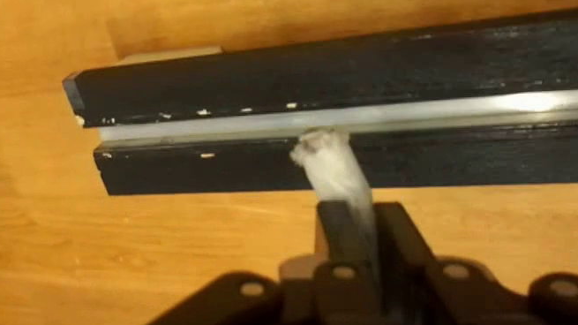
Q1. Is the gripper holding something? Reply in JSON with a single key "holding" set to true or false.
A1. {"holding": true}

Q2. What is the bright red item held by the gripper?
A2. The item held by the gripper is whitish, not red.

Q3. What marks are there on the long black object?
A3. small pale chips and scuffs

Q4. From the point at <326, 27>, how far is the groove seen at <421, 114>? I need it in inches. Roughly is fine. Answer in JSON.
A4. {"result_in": 3}

